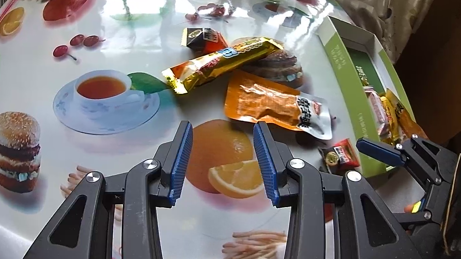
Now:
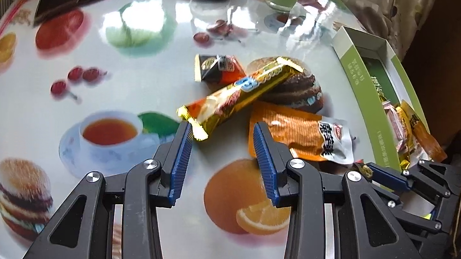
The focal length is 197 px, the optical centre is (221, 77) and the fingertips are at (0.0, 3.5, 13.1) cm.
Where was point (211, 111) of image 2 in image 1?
[192, 71]
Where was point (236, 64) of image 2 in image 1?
[220, 37]
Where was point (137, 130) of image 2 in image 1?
[126, 87]
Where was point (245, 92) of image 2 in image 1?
[225, 58]
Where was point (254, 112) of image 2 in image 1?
[232, 78]
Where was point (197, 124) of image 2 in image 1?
[178, 83]
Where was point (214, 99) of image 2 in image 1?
[195, 62]
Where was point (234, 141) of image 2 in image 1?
[211, 102]
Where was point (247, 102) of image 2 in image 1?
[227, 69]
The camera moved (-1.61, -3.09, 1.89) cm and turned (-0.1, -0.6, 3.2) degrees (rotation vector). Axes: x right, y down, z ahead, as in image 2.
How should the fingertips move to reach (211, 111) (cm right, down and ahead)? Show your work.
Match in image 1: (192, 71)
Lens distortion: small
Corrected for the turn = (192, 71) rotated by (0.1, 0.6, -3.2) degrees = (194, 72)
Disparity in y = 72 - 111 = -39 px
Pixels from centre = 72 - 77 = -5 px
Depth = (focal length × move down - pixels from centre × move ahead) / disparity = (197 × (-3.09) - (-5) × 1.89) / (-39) = (-608.73 - (-9.45)) / (-39) = -599.28 / (-39) = 15.4 cm
Right of the camera = (x - centre x) × depth / focal length = (211 - 221) × 15.4 / 197 = -0.8 cm
Down from the camera = (y - centre y) × depth / focal length = (111 - 77) × 15.4 / 197 = 2.7 cm
From the fingertips = (right, down, depth) - fingertips = (-0.8, 2.7, 15.4) - (0.0, 3.5, 13.1) = (-0.8, -0.8, 2.3) cm
Between the fingers? no
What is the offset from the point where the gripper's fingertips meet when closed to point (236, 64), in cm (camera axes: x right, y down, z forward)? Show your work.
Match in image 1: (220, 37)
Lens distortion: small
Corrected for the turn = (220, 37) rotated by (0.1, 0.6, -3.2) degrees = (220, 37)
Disparity in y = 37 - 64 = -27 px
Pixels from centre = 37 - 77 = -40 px
Depth = (focal length × move down - pixels from centre × move ahead) / disparity = (197 × (-3.09) - (-40) × 1.89) / (-27) = (-608.73 - (-75.6)) / (-27) = -533.13 / (-27) = 19.7 cm
Right of the camera = (x - centre x) × depth / focal length = (236 - 221) × 19.7 / 197 = 1.5 cm
Down from the camera = (y - centre y) × depth / focal length = (64 - 77) × 19.7 / 197 = -1.3 cm
From the fingertips = (right, down, depth) - fingertips = (1.5, -1.3, 19.7) - (0.0, 3.5, 13.1) = (1.5, -4.8, 6.6) cm
Between the fingers? no
